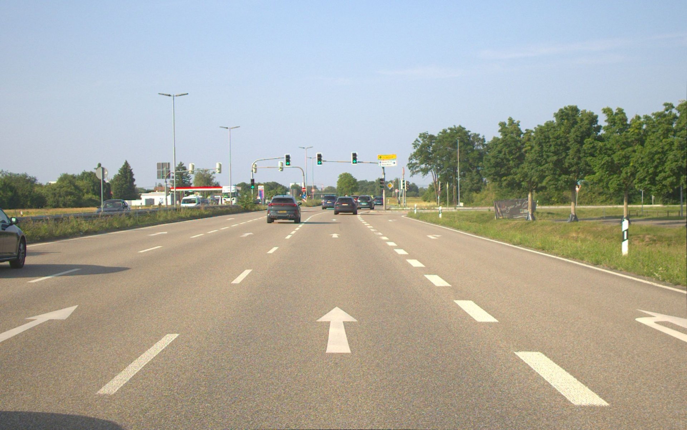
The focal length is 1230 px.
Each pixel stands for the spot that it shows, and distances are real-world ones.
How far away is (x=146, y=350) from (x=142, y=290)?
746cm

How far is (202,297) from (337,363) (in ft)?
23.5

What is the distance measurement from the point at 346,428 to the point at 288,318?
7116 millimetres

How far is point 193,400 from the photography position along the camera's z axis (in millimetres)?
9080

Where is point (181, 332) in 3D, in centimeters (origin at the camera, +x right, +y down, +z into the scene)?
(-175, 132, 1337)

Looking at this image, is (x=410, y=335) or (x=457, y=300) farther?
(x=457, y=300)

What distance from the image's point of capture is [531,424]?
8265 millimetres

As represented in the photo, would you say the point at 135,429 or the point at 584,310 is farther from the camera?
the point at 584,310

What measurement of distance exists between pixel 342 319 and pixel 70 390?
19.0 ft

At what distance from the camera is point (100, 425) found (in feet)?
26.8

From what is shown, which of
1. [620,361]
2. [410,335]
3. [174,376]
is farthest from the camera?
[410,335]

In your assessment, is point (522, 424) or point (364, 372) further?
point (364, 372)

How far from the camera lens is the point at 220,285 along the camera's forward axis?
20270 mm

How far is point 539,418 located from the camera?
8.47 meters

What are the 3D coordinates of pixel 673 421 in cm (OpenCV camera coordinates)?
(225, 142, 832)

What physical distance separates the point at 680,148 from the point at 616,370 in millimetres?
64758

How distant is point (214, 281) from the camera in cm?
2133

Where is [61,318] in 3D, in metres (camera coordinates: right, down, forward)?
(-3.40, 1.30, 14.91)

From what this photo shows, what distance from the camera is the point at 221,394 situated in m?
9.41

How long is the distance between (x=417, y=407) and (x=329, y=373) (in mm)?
1824

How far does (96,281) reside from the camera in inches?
834

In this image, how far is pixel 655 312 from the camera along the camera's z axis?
1618 cm

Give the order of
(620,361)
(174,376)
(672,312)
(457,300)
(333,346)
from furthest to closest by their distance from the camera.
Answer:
(457,300) → (672,312) → (333,346) → (620,361) → (174,376)
